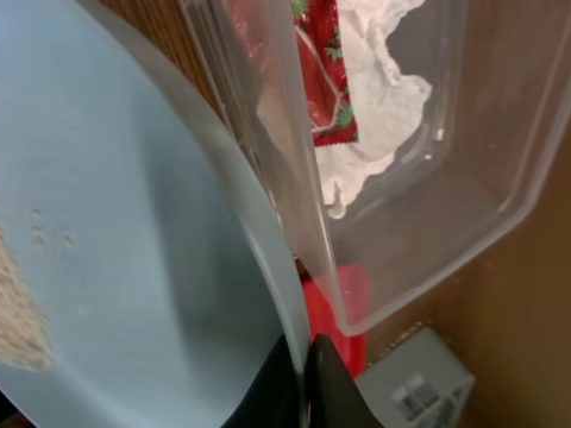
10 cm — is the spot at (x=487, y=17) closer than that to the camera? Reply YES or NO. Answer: NO
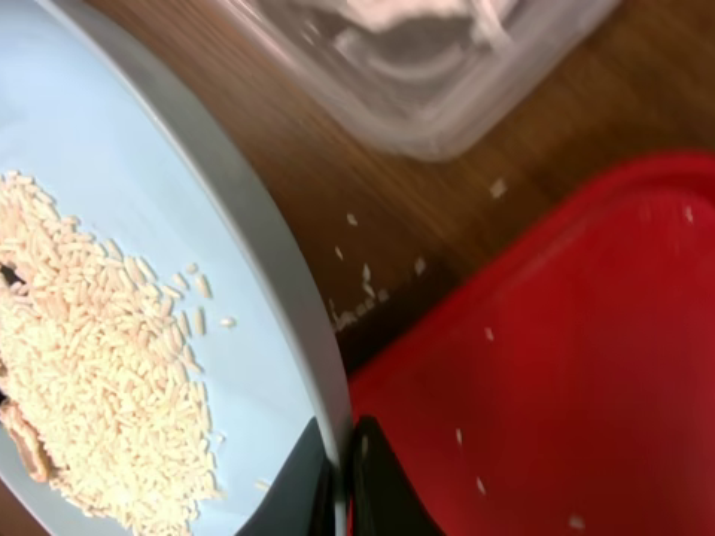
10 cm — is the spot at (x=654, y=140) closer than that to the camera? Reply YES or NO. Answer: NO
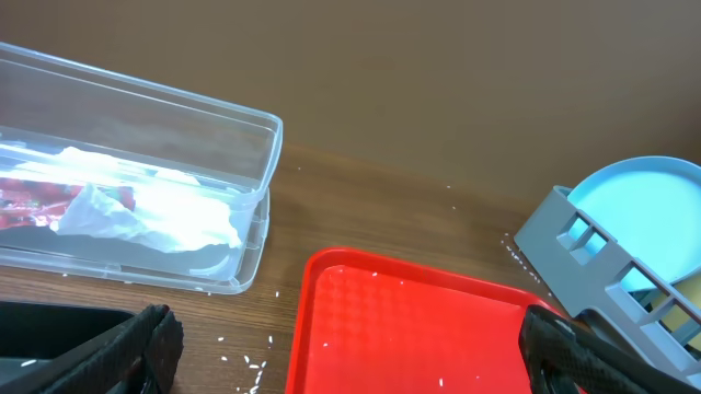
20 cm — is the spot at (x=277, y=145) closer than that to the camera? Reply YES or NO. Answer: NO
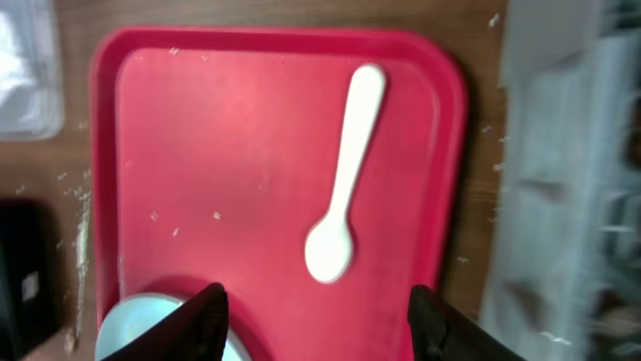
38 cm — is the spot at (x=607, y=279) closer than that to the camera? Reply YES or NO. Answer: YES
